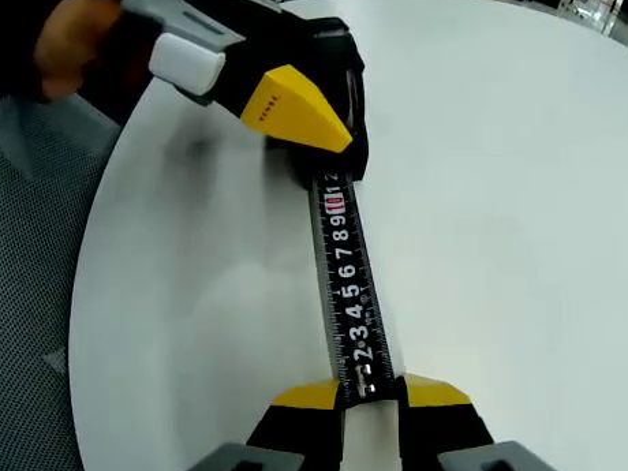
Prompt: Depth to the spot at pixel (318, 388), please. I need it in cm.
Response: 9.3 centimeters.

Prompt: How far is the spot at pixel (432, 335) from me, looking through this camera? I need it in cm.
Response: About 12.7 centimeters.

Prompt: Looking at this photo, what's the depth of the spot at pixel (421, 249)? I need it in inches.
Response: Depth: 5.8 inches.

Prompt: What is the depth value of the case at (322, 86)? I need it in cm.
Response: Looks like 12.6 centimeters.

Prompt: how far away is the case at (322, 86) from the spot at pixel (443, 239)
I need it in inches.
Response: ~4.0 inches

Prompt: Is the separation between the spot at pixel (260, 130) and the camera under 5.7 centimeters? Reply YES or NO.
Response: NO

